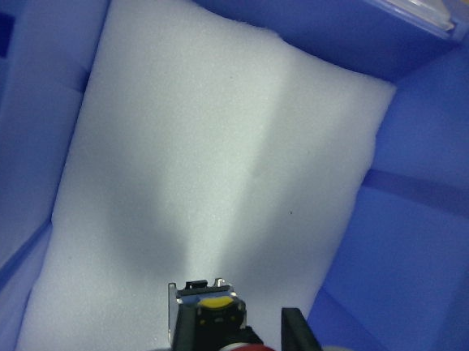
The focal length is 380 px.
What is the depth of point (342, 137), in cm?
22.8
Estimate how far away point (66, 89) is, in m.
0.156
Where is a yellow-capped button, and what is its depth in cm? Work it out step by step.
Location: (213, 303)
Endpoints: (199, 304), (233, 300)
Size in the image = sqrt((233 - 199)^2 + (304 - 300)^2) = 34 px
Actual size: about 1.5 cm
Distance = focal length * actual size / size in the image = 380 * 1.5 / 34 = 16.8 cm
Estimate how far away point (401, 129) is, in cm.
21.8
